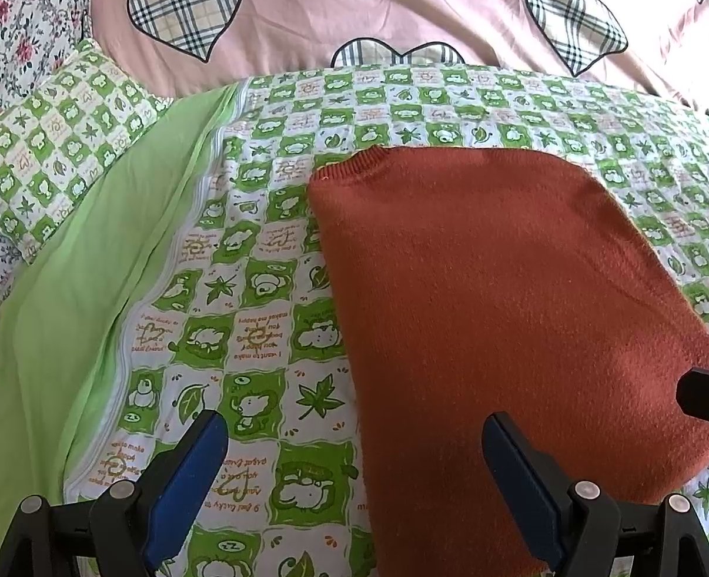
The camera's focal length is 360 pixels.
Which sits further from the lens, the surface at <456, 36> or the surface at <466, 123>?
The farther one is the surface at <456, 36>.
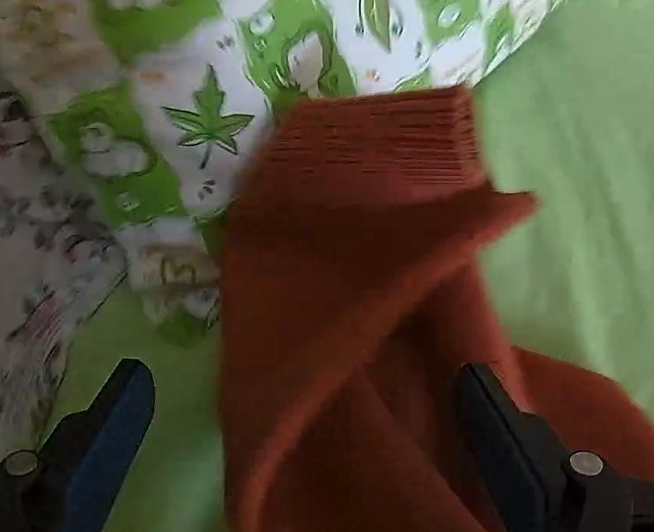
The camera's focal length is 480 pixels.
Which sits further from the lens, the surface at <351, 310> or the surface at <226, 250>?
The farther one is the surface at <226, 250>.
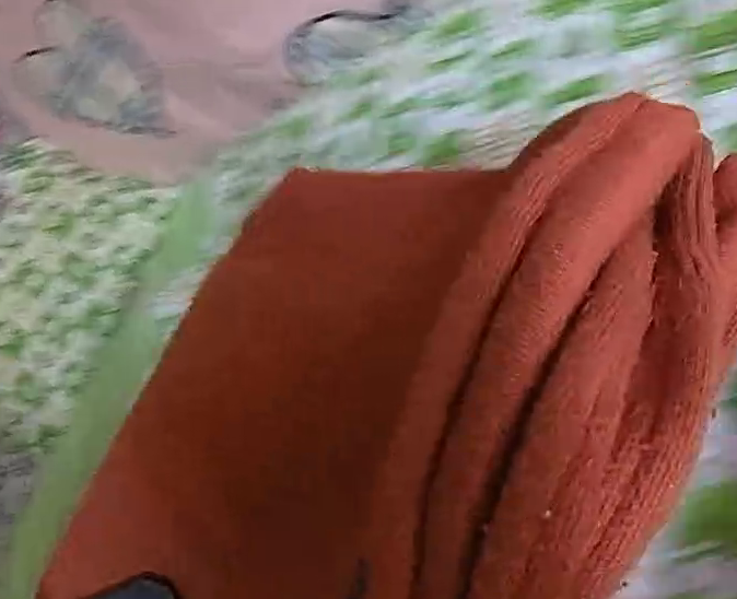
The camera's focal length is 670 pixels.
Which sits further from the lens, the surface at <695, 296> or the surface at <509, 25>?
The farther one is the surface at <509, 25>.
